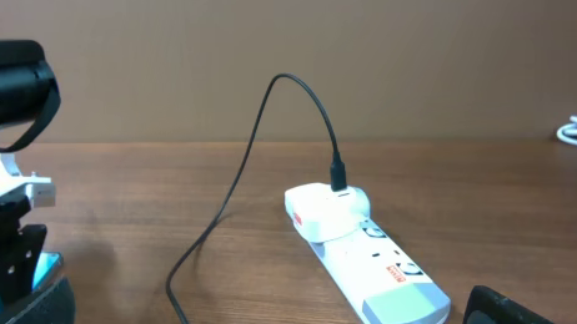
what is distance of the spot at pixel <212, 86> to the camera
[cm] Round it. Answer: Estimated at 62cm.
Range to the spot at pixel <322, 293>? [cm] Round it. Answer: Roughly 35cm.
What depth would a depth sensor at the camera report for the spot at pixel <431, 4>? [cm] Round it. Answer: It's about 54cm away.
Length of the straight line joining the spot at pixel <299, 182> and the spot at pixel <322, 252>? [cm] Round it. Answer: My estimate is 16cm.
please estimate depth for the spot at pixel <322, 252>
[cm] Round it. Answer: The spot at pixel <322, 252> sits about 38cm away.
What's the distance to the spot at pixel <247, 277> from the camera position? [cm] Round it. Answer: Depth: 37cm.
